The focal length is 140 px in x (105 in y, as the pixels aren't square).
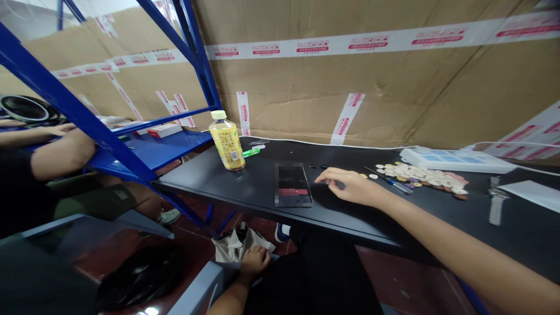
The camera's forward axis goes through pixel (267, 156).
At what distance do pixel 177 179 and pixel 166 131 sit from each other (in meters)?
0.440

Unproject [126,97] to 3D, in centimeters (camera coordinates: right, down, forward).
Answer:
(-76.7, -42.4, 75.2)

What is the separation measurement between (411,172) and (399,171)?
0.105 ft

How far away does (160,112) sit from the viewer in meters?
0.718

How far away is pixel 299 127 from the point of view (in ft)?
1.791

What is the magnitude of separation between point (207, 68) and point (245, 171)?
1.536ft

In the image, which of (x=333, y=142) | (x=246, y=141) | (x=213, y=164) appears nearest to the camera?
(x=213, y=164)

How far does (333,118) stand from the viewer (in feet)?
1.612

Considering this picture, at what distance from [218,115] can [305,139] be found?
1.214 feet

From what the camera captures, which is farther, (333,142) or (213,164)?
(333,142)

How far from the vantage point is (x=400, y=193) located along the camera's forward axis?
32.1 centimetres

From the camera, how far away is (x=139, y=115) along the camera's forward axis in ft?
2.638

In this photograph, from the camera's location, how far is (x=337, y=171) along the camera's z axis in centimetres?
28.2

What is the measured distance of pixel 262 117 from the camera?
56.7 centimetres

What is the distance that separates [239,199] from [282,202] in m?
0.097

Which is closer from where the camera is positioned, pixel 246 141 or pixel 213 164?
pixel 213 164

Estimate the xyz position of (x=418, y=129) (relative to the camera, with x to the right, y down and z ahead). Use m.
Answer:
(0.469, -0.110, 0.433)

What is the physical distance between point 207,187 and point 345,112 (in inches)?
20.78

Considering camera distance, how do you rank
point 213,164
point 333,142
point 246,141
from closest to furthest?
1. point 213,164
2. point 333,142
3. point 246,141

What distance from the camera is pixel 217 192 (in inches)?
13.48

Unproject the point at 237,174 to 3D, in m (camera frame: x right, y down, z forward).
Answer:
(-0.091, 0.070, 0.406)

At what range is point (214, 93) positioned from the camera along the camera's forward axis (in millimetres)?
521
